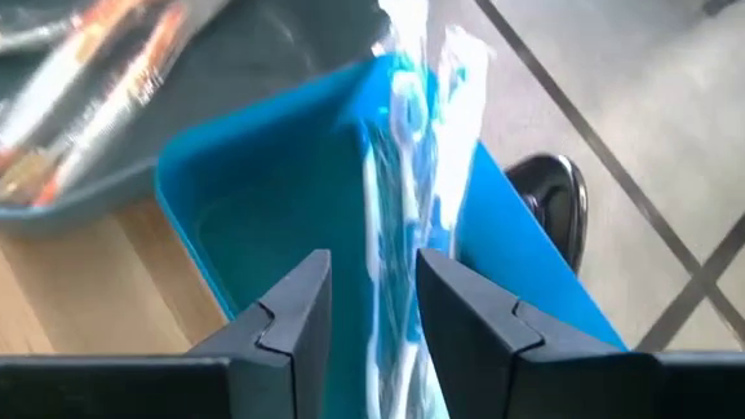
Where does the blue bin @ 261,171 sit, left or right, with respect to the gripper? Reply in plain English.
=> From the hand's current position, the blue bin @ 261,171 is to the left.
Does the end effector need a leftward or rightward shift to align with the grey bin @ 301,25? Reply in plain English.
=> With the gripper as reference, the grey bin @ 301,25 sits to the left.
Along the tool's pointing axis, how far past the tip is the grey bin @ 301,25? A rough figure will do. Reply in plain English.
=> Counting only the direction the gripper points, the grey bin @ 301,25 is ahead of the jaw tips by 16 cm.
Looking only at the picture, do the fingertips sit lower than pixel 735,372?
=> No.
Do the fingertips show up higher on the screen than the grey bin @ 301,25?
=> No.
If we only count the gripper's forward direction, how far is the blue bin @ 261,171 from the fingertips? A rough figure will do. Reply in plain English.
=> The gripper's remaining advance to be level with the blue bin @ 261,171 is 10 cm.
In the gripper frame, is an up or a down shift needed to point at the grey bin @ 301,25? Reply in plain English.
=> To aim directly at the grey bin @ 301,25, the end effector must shift, in its own frame, up.
